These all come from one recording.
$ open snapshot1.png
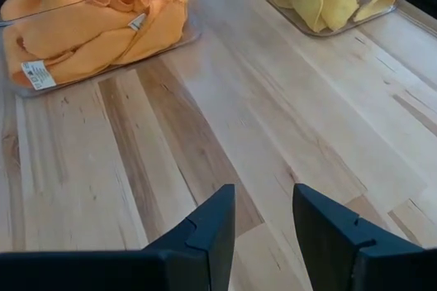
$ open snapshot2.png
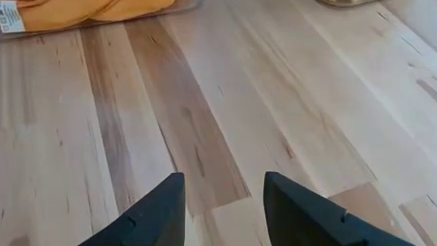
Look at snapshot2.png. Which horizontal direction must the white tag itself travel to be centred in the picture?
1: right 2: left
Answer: 1
